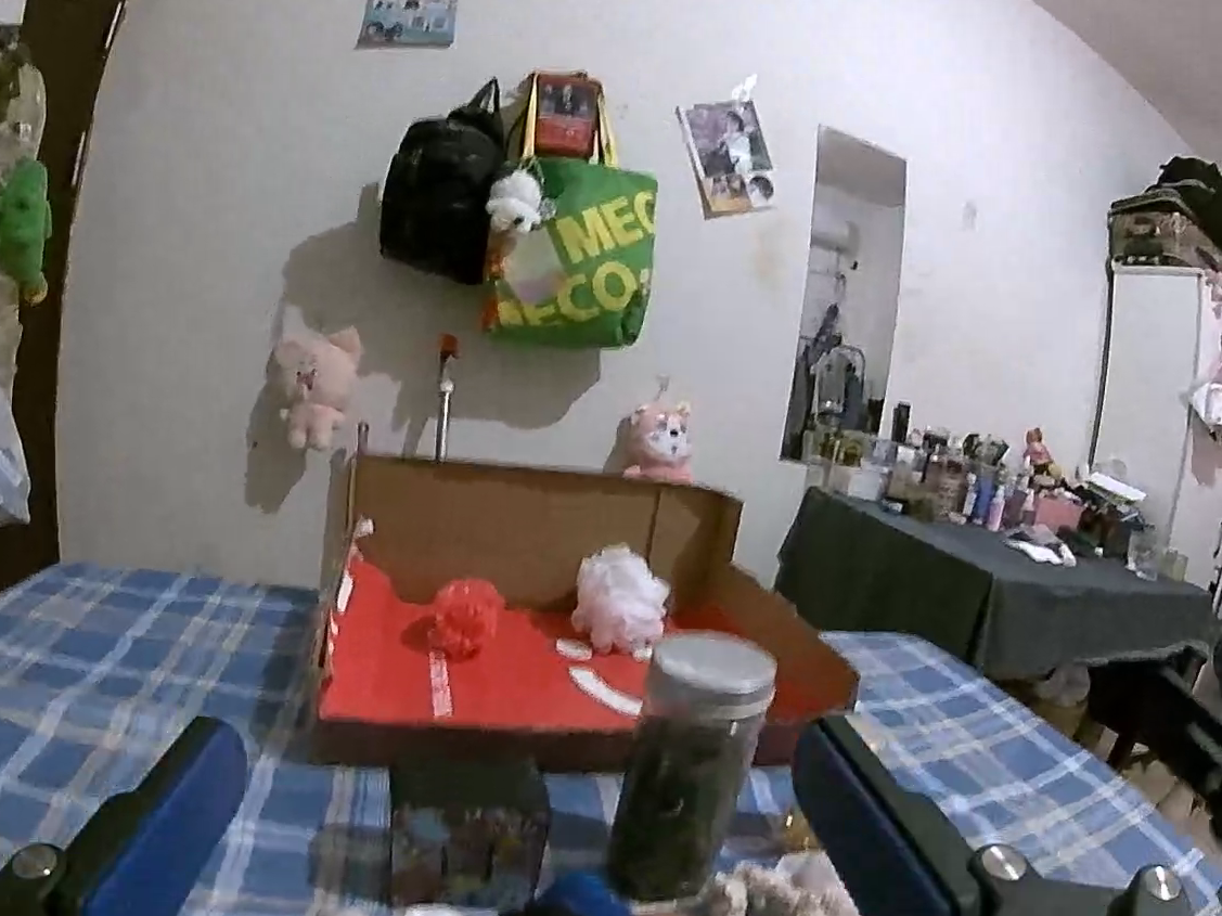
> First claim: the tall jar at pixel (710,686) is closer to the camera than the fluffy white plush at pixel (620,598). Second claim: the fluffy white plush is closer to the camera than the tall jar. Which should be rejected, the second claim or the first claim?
the second claim
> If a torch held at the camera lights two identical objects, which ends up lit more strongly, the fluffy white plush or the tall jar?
the tall jar
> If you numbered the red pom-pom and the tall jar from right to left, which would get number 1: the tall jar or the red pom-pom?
the tall jar
